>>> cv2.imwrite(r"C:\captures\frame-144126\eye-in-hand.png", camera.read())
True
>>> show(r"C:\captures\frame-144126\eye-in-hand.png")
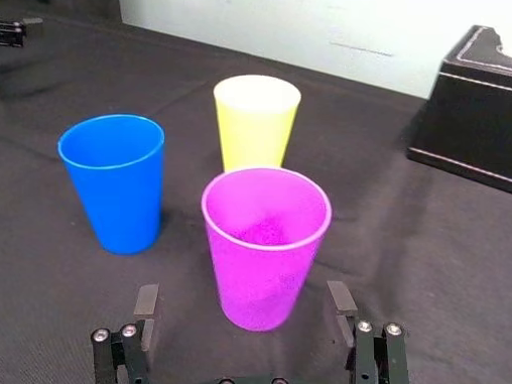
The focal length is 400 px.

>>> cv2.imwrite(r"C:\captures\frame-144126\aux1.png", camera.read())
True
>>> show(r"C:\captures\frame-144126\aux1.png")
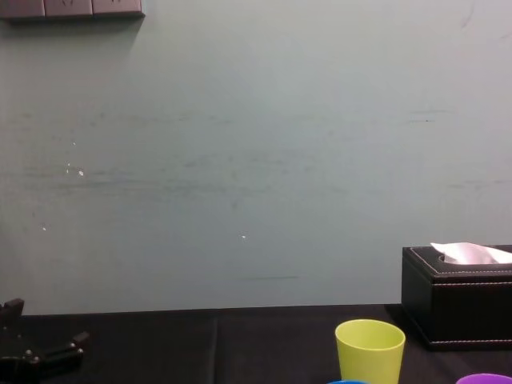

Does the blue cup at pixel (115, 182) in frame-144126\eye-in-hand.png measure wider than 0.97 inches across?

Yep.

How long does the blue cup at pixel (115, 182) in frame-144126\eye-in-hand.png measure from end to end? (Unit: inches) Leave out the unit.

3.7

